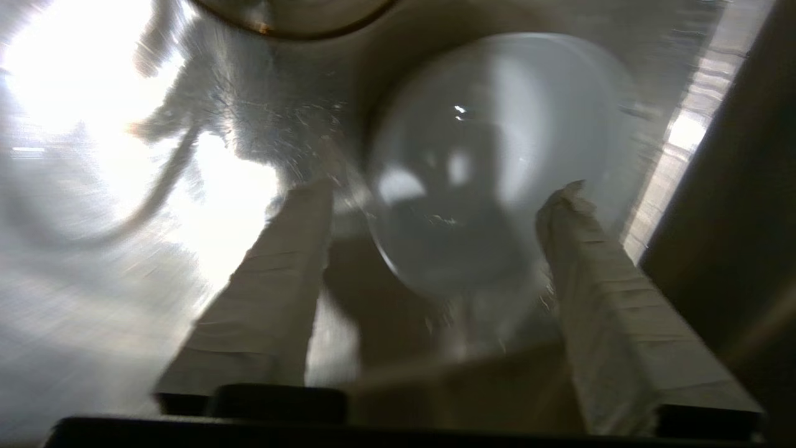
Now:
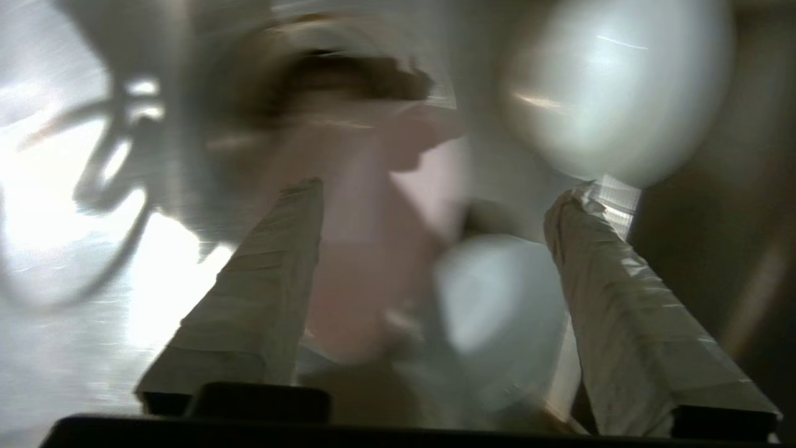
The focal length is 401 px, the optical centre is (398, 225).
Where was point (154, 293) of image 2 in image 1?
[40, 122]
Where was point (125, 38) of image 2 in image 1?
out of view
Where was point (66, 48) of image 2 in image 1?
out of view
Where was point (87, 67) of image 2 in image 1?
out of view
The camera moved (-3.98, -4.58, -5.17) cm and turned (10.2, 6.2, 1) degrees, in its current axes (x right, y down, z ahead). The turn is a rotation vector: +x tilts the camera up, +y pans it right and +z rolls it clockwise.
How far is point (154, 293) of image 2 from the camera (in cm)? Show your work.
In image 1: (40, 122)
Lens distortion: small
Corrected for the turn = (40, 122) rotated by (-10.2, -6.2, -1) degrees = (-35, 195)
Shift in x = -35 - 154 = -189 px
Pixels from centre = -35 - 398 = -433 px
Depth = (focal length × move right - pixels from centre × move ahead) / shift = (401 × (-3.98) - (-433) × (-5.17)) / (-189) = (-1595.98 - 2238.61) / (-189) = -3834.59 / (-189) = 20.3 cm
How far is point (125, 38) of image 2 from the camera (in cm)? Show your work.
In image 1: out of view, so can't triangulate
Depth by eye ≈ 16.1 cm
